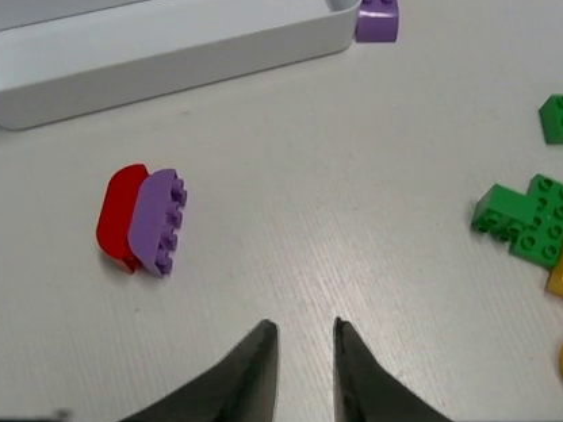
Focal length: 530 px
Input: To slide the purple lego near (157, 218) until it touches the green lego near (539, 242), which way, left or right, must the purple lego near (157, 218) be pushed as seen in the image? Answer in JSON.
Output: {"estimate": "right"}
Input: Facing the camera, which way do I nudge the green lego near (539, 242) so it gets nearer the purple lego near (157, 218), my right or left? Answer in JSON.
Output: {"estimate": "right"}
